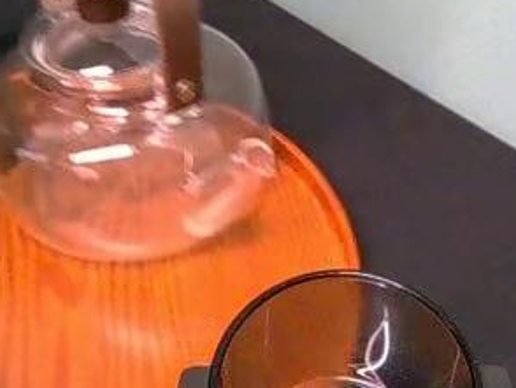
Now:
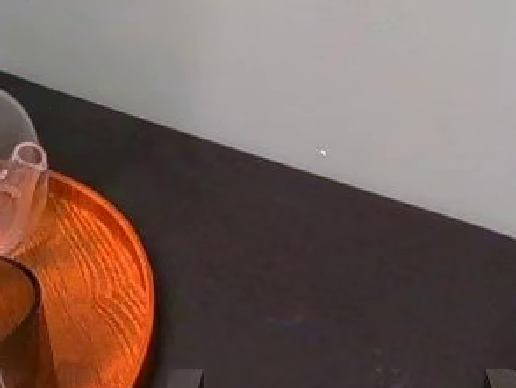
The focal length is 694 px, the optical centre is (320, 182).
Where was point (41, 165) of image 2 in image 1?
[265, 169]
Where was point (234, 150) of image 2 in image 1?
[469, 122]
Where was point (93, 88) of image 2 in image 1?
[328, 18]
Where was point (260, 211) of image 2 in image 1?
[489, 214]
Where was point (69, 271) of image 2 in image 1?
[276, 253]
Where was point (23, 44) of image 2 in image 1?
out of view
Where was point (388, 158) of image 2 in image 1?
out of view
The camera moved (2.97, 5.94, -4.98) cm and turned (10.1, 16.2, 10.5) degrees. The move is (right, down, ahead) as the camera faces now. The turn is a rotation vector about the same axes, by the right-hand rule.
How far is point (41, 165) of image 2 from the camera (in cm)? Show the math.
Same point in image 1: (265, 169)
Lens distortion: small
With the camera's turn undone = (265, 169) rotated by (-10.1, -16.2, -10.5) degrees = (66, 326)
Disparity in y = 326 − 165 = 161 px
Pixels from centre = 326 − 182 = 144 px
Depth = (focal length × move down − pixels from centre × move ahead) / disparity = (694 × 5.94 − 144 × (-4.98)) / 161 = (4122.36 − (-717.12)) / 161 = 4839.48 / 161 = 30.1 cm
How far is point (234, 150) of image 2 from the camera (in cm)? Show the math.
Same point in image 1: (469, 122)
Lens distortion: small
With the camera's turn undone = (469, 122) rotated by (-10.1, -16.2, -10.5) degrees = (269, 237)
Disparity in y = 237 − 150 = 87 px
Pixels from centre = 237 − 182 = 55 px
Depth = (focal length × move down − pixels from centre × move ahead) / disparity = (694 × 5.94 − 55 × (-4.98)) / 87 = (4122.36 − (-273.9)) / 87 = 4396.26 / 87 = 50.5 cm
